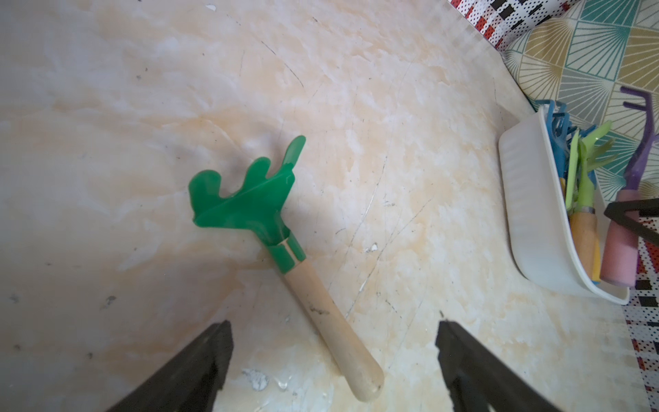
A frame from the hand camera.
the white storage box at 539,225 side-to-side offset: 24.5 cm to the right
distance camera to the white storage box at 539,225: 27.5 cm
